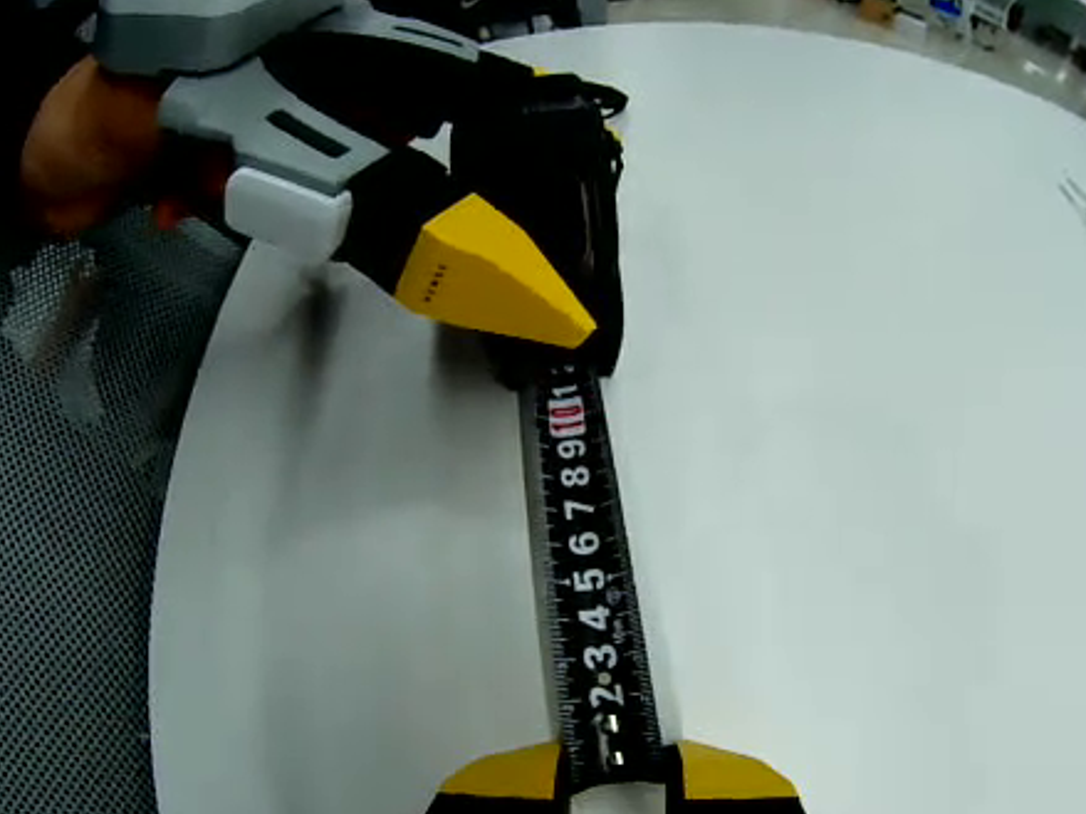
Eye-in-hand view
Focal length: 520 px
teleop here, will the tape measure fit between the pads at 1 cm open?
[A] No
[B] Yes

[A] No

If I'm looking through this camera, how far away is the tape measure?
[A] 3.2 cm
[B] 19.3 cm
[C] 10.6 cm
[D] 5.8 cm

[C] 10.6 cm

